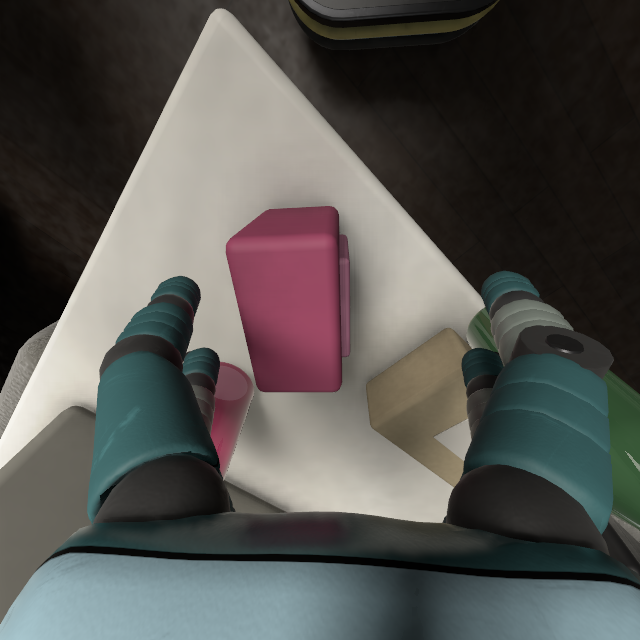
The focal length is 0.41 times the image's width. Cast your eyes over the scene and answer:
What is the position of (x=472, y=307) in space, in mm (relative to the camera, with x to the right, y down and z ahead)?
(115, -9, 214)

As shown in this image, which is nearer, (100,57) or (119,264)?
(119,264)

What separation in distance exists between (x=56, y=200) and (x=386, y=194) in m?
1.201

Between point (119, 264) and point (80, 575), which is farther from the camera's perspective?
point (119, 264)

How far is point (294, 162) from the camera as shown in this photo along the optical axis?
0.172m

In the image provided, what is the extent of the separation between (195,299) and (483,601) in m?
0.113

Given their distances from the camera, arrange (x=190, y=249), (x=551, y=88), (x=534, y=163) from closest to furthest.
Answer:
(x=190, y=249) < (x=551, y=88) < (x=534, y=163)

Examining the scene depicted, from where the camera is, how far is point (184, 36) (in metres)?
0.698

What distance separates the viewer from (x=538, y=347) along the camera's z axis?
6.6 cm

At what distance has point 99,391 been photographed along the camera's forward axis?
0.063 metres

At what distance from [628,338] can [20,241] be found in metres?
2.229

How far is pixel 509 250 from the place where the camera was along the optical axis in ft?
2.998

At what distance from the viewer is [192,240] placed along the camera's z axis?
0.200 meters

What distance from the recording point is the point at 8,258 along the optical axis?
3.391ft

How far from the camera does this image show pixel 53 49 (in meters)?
0.725

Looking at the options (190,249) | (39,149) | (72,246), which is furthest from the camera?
(72,246)

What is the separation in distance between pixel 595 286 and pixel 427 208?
25.68 inches

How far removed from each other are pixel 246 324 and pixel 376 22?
660 millimetres

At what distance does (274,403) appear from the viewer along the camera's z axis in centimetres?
27.9

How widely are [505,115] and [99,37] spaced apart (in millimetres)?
1051

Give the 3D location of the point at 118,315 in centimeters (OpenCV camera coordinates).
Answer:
(-16.8, -0.4, 23.6)

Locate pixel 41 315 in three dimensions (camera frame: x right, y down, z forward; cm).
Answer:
(-113.8, -1.8, 115.6)

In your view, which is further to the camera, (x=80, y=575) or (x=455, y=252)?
(x=455, y=252)
